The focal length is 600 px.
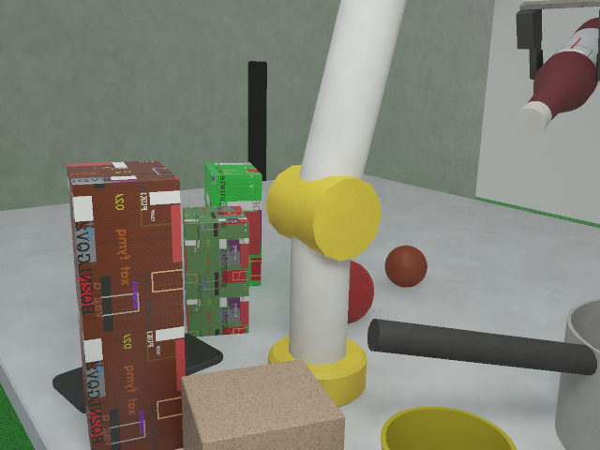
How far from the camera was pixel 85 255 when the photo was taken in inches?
15.51

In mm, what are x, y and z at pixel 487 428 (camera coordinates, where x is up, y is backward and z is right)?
(-124, -368, 114)

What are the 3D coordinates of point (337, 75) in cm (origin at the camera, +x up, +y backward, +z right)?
(12.0, -48.7, 3.1)

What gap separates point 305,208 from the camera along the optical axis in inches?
19.05

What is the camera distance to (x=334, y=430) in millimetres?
395

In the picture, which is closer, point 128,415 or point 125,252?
point 125,252

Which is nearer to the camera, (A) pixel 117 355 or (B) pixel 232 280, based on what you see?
(A) pixel 117 355

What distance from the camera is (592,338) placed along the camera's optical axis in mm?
539

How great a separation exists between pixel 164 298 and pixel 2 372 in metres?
0.275

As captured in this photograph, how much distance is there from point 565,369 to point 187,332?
382 mm

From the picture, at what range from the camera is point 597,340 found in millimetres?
542

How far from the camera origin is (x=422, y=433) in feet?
1.257

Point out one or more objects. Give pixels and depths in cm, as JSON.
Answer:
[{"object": "bottle", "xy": [562, 81], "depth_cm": 61.5}, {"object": "ball", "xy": [406, 266], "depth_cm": 78.8}, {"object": "box", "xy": [216, 270], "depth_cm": 64.3}]

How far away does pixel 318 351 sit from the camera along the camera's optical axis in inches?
20.76

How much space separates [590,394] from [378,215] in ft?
0.683

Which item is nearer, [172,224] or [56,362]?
[172,224]

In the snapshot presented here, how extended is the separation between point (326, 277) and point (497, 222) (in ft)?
2.484

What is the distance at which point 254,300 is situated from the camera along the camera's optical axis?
2.502 feet
